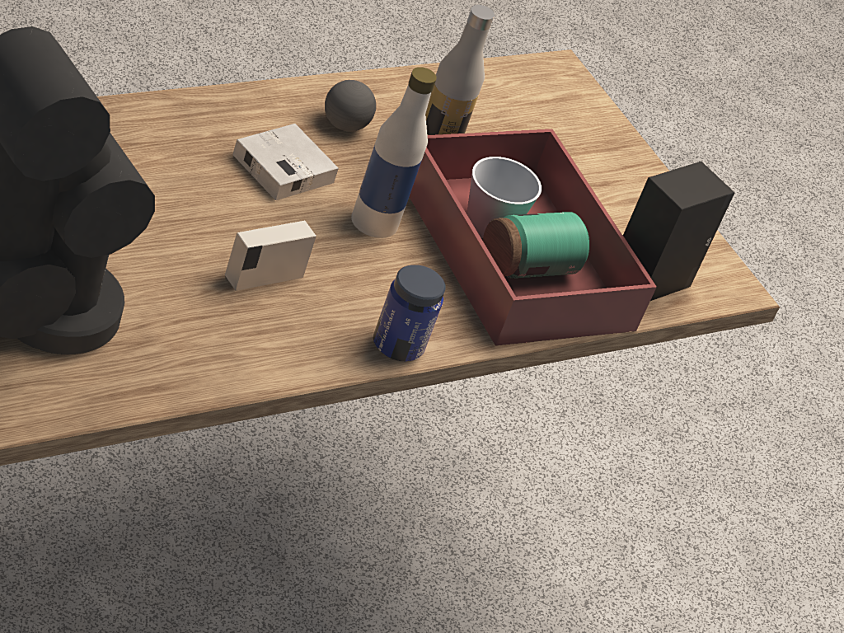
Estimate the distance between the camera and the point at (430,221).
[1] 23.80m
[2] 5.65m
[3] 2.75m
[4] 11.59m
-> 3
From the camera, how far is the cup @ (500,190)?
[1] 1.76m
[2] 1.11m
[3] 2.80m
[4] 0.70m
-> 3
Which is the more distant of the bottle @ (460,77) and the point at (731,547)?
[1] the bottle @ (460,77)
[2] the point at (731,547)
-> 2
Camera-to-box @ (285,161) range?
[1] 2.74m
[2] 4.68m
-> 1
